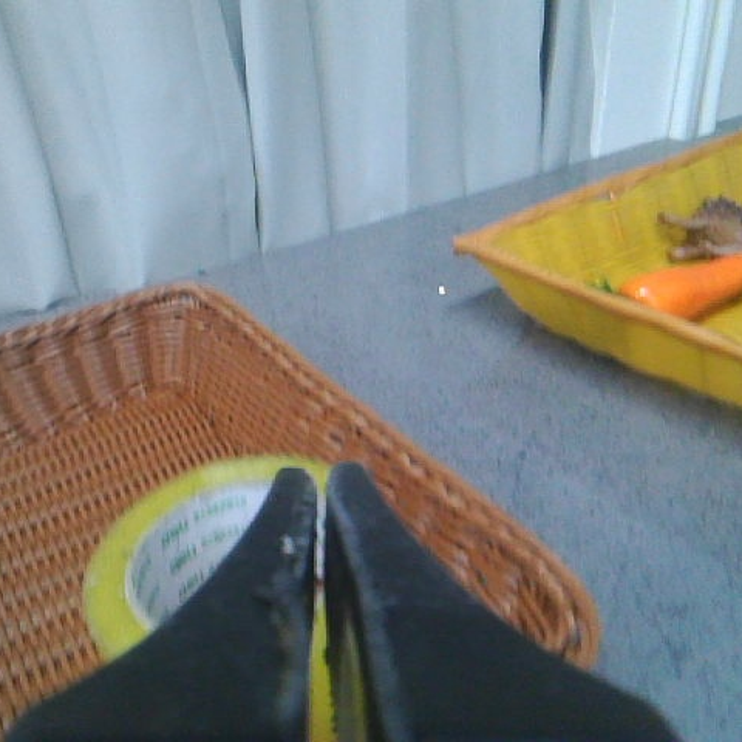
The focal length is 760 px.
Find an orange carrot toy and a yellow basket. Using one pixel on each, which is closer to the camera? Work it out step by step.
Orange carrot toy: pixel (687, 292), depth ≈ 47.5 cm
Yellow basket: pixel (741, 356), depth ≈ 36.4 cm
Comparison: 36.4 < 47.5
Answer: yellow basket
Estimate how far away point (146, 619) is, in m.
0.258
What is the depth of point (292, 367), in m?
0.383
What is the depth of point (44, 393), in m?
0.443
